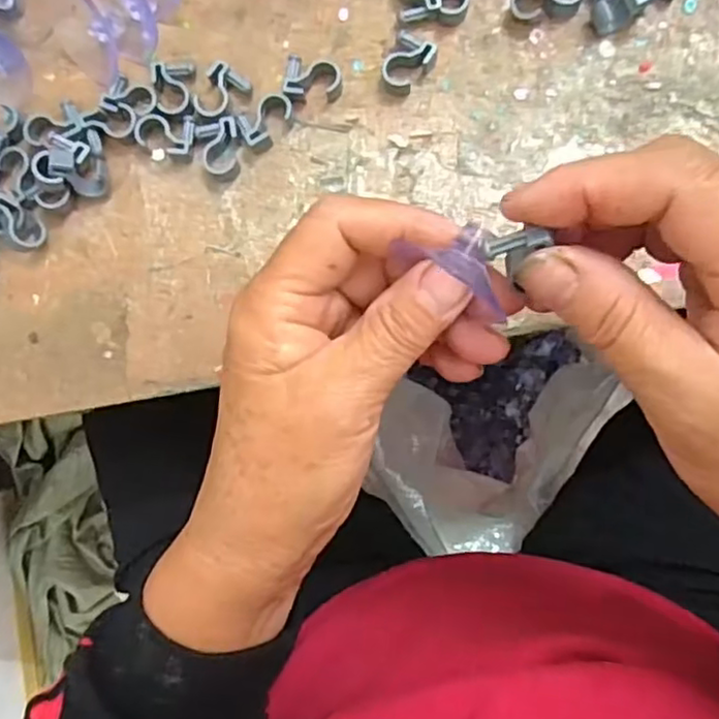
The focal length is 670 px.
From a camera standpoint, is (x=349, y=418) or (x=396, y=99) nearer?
(x=349, y=418)

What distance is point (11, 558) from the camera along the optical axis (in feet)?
2.891

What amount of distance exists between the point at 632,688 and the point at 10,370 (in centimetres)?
30.1

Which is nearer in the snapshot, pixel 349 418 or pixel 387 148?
pixel 349 418

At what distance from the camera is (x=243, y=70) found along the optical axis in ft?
0.990

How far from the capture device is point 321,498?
0.202 metres

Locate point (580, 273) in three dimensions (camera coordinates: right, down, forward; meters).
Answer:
(0.058, -0.023, 0.176)

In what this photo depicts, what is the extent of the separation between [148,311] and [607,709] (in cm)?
25.4

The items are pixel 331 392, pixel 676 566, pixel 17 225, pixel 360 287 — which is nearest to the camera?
pixel 331 392

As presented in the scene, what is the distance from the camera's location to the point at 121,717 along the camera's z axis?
227 mm

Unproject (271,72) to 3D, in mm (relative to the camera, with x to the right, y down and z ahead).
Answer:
(-40, -129, 301)

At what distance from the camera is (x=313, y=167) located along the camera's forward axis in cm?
29.8

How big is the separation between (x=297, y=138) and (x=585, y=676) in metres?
0.262

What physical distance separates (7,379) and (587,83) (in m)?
0.288

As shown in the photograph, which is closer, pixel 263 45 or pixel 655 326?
pixel 655 326

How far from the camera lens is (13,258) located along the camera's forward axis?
30.5cm

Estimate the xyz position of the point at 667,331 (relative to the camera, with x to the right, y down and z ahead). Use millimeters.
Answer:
(79, -7, 172)

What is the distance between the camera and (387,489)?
46.2cm

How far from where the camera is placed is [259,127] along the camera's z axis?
0.965ft

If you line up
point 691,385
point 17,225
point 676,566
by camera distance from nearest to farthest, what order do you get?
point 691,385, point 17,225, point 676,566

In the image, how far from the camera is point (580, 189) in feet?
0.544

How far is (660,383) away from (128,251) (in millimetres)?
229

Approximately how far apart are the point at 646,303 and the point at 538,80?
16.1 centimetres
